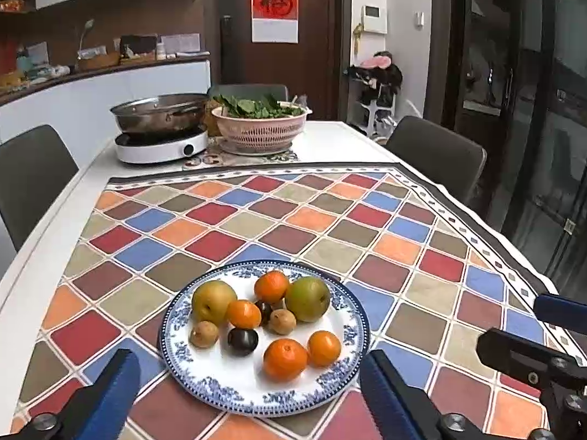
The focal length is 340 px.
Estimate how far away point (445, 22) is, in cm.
132.1
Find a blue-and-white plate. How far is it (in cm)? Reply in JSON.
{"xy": [233, 384], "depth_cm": 29.9}
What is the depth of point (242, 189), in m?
0.664
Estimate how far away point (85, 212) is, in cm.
60.9
